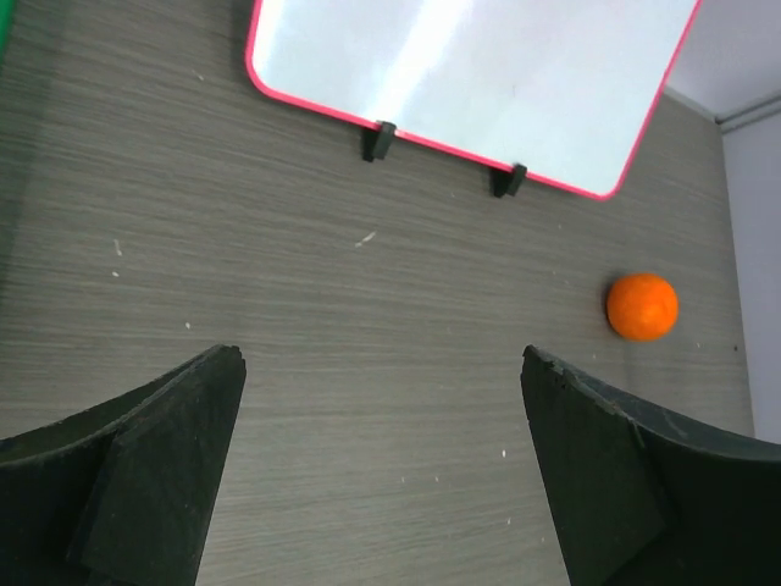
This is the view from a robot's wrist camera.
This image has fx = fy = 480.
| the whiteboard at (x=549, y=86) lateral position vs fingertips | right by 0.156 meters |
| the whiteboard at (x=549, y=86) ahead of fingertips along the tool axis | 0.358 meters |
